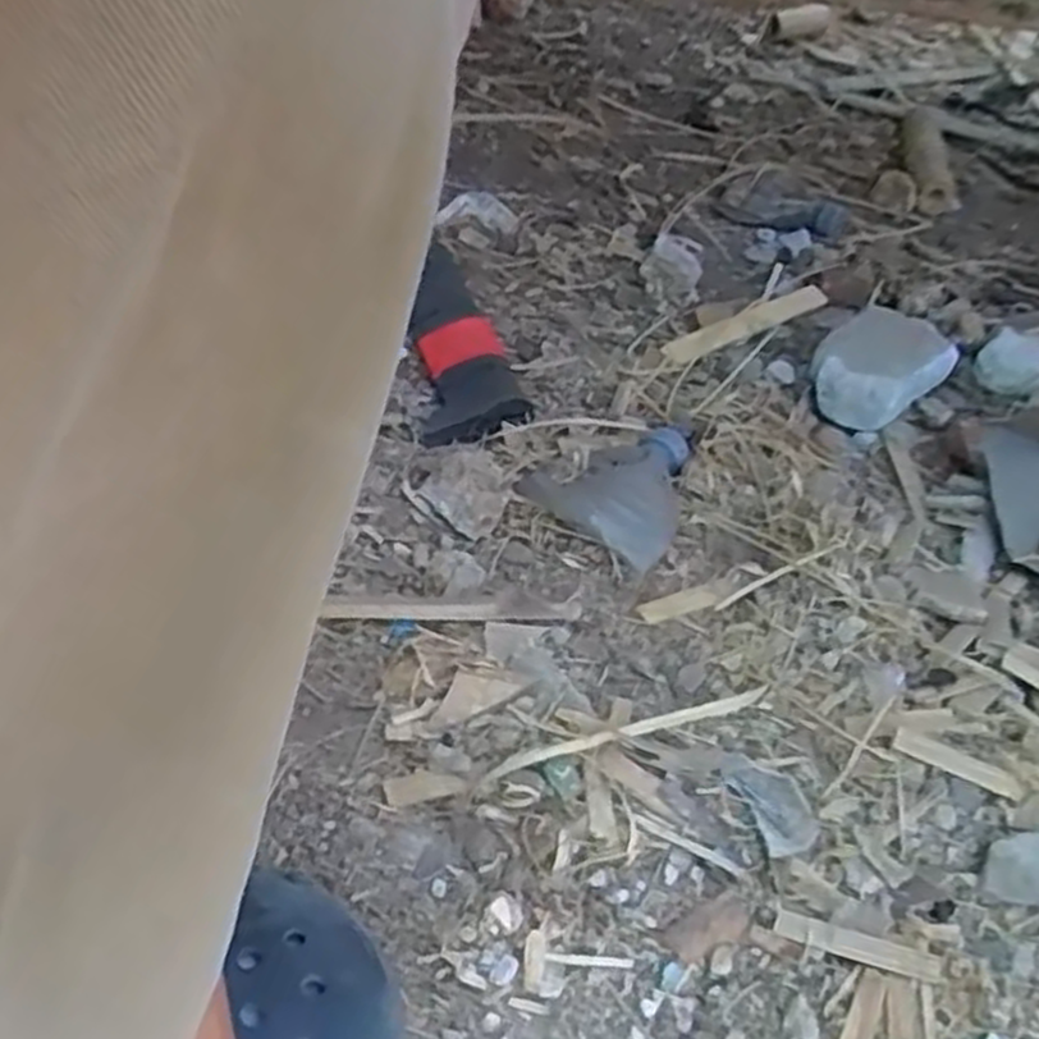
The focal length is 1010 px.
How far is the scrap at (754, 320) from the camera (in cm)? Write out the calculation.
Endpoints: (665, 359), (821, 290)
Physical span ≈ 14.6 cm
Apparent span = √((821 − 665)² + (359 − 290)²) = 171 px
Distance from the camera = focal length × physical span / apparent span = 1010 × 14.6 / 171 = 86.2 cm
